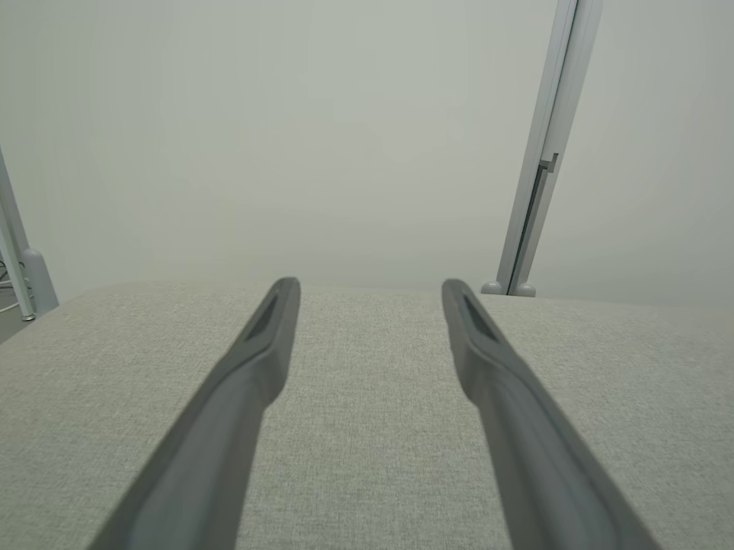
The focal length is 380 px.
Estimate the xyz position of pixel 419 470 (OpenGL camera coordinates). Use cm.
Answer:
(3.3, -12.3, -23.6)

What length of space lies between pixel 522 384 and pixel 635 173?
0.766 metres

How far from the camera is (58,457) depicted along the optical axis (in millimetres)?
239

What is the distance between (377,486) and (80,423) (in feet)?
0.688

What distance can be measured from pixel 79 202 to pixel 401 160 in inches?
25.24

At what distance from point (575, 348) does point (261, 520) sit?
11.89 inches

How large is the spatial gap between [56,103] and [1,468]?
0.693m

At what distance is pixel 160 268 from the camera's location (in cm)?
80.5

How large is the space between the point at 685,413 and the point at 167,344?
43.9 cm

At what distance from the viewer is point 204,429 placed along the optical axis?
0.064 metres

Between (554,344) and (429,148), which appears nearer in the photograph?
(554,344)

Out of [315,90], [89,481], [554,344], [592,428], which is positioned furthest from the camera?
[315,90]

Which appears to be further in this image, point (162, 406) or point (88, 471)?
point (162, 406)

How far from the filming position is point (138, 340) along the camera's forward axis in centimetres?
35.3

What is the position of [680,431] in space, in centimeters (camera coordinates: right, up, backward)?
(23.1, -11.6, -26.4)

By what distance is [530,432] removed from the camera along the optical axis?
0.206ft

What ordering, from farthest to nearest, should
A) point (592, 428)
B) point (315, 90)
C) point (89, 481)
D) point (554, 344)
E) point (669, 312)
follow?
point (315, 90) → point (669, 312) → point (554, 344) → point (592, 428) → point (89, 481)

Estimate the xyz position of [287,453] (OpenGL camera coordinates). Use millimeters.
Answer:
(-51, -115, -245)

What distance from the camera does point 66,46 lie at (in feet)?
2.022

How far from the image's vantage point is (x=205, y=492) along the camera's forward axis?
5.7 cm

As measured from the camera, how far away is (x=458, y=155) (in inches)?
25.87

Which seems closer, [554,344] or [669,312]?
[554,344]

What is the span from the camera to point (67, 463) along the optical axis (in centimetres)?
23.5
